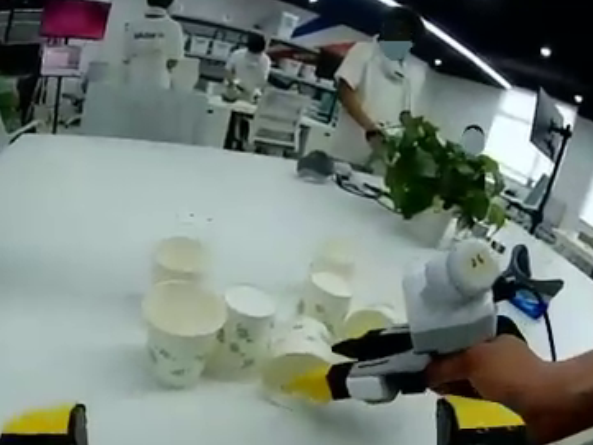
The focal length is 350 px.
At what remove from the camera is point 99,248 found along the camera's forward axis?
0.454m

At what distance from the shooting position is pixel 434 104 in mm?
6016

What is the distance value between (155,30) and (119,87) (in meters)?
1.299

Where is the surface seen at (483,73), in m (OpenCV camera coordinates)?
(3.382, -2.680, 5.140)

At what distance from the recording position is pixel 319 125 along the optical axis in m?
3.266

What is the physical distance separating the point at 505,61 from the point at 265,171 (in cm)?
540.2

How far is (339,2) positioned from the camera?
15.421ft

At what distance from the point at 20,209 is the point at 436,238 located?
38.49 inches

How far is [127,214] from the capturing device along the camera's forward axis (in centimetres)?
57.4

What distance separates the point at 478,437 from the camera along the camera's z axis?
0.248 feet

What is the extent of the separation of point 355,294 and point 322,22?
5747 mm

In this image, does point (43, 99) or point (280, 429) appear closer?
point (280, 429)

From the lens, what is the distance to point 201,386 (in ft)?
0.987

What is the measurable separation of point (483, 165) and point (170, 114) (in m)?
0.992

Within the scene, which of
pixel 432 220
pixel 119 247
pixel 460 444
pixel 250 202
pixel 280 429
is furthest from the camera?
pixel 432 220

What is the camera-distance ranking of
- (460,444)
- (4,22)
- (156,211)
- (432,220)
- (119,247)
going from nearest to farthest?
(460,444), (119,247), (156,211), (432,220), (4,22)

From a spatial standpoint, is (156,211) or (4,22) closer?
(156,211)

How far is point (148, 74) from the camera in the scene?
6.726ft

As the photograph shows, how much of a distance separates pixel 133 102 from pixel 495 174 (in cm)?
111.8

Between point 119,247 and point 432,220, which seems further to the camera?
point 432,220

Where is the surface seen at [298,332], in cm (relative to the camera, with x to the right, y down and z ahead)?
(0.3, 10.8, 33.0)

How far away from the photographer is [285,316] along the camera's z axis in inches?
17.66

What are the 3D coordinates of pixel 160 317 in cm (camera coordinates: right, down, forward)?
(-11.2, 7.8, 26.4)
